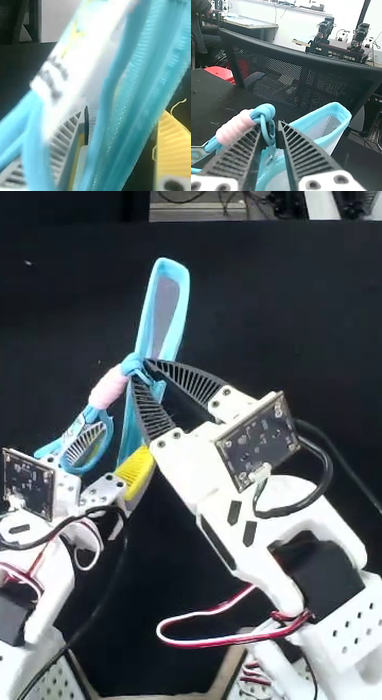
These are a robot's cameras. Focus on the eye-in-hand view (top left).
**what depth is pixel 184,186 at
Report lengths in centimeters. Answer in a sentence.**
The range from the camera to pixel 184,186 is 7.5 centimeters.

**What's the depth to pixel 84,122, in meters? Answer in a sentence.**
The z-distance from the camera to pixel 84,122 is 0.117 meters.

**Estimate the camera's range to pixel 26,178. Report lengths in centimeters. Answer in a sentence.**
Looking through the camera, pixel 26,178 is about 8.4 centimeters away.

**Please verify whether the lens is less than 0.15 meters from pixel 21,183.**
Yep.

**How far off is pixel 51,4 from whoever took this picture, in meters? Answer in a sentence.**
Pixel 51,4 is at a depth of 1.514 meters.

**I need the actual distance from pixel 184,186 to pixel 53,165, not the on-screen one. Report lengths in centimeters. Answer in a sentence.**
The direct distance between pixel 184,186 and pixel 53,165 works out to 4.9 centimeters.

